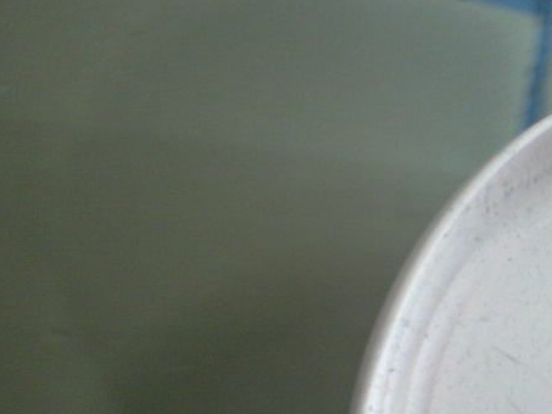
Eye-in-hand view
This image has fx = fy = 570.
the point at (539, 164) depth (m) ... 0.180
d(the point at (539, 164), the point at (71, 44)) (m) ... 0.168
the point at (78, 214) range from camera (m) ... 0.216
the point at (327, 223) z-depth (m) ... 0.244
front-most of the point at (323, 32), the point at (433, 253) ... point at (433, 253)
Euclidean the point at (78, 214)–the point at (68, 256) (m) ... 0.016
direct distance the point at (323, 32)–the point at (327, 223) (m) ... 0.081
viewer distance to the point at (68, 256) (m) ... 0.217
